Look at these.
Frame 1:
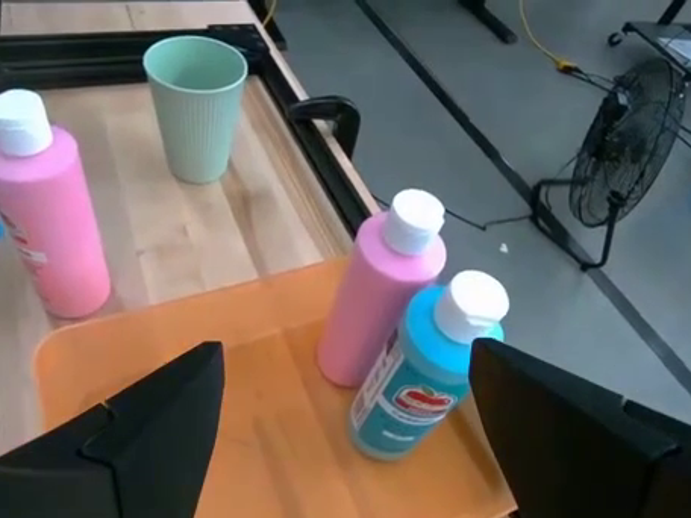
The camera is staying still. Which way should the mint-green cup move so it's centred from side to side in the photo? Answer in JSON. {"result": "right"}
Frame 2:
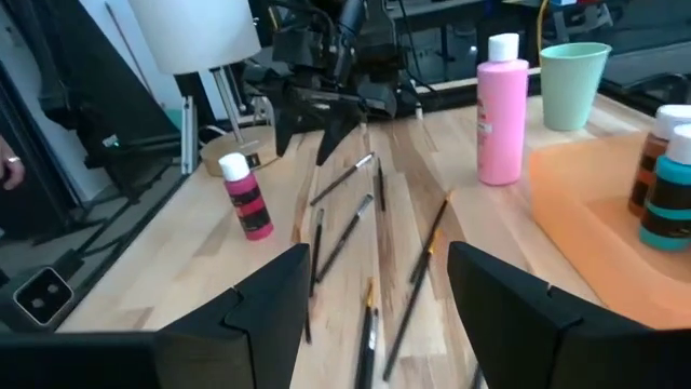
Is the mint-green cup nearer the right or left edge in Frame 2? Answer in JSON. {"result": "right"}
